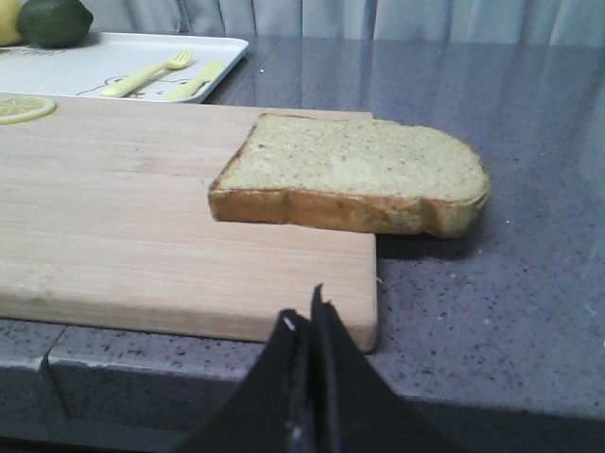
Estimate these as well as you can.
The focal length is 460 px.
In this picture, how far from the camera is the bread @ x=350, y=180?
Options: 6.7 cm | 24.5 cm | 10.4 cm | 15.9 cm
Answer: 24.5 cm
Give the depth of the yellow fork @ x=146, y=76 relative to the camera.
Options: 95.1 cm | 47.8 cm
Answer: 47.8 cm
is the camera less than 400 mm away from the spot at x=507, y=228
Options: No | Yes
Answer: Yes
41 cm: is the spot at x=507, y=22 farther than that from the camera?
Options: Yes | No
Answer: Yes
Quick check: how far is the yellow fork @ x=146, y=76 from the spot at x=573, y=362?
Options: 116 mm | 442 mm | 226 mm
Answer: 442 mm
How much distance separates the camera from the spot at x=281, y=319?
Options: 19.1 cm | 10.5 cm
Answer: 10.5 cm
